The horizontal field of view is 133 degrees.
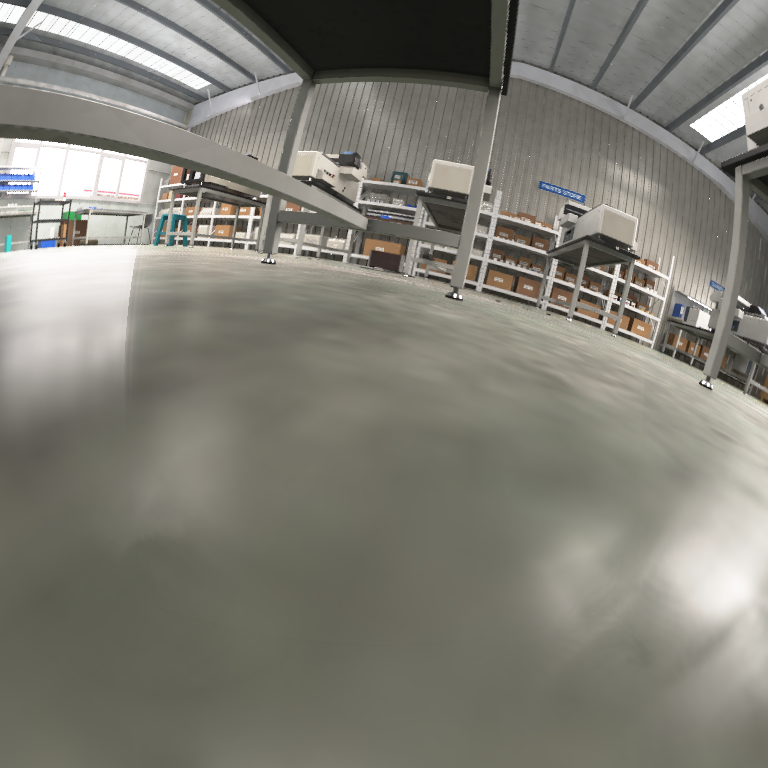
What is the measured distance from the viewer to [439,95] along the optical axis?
200.24 inches

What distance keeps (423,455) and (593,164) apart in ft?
25.520

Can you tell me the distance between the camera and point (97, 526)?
1.64 inches

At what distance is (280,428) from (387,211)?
6953 millimetres

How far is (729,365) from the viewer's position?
16.066 ft

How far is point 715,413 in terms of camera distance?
29.5 cm

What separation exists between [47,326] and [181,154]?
26.8 centimetres

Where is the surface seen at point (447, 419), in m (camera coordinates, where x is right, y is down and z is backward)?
(0.024, 0.013, -0.122)

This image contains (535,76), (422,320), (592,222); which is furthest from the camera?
(535,76)

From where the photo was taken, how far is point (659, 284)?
199.39 inches

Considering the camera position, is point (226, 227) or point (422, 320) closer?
point (422, 320)

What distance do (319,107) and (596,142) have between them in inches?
244.16

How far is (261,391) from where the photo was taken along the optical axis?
11.3 centimetres

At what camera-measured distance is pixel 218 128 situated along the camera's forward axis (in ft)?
20.872

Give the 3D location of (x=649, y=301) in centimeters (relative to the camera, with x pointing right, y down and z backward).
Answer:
(553.2, -171.9, -518.7)

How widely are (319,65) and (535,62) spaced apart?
301.28 inches

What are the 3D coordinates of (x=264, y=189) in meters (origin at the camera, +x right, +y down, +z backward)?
(-0.197, -0.321, -0.457)

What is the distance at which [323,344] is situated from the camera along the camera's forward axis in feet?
0.612

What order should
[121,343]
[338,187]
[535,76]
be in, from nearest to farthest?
1. [121,343]
2. [338,187]
3. [535,76]

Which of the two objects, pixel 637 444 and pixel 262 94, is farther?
pixel 262 94

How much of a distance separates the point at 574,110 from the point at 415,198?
4217 millimetres

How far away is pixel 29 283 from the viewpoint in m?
0.241
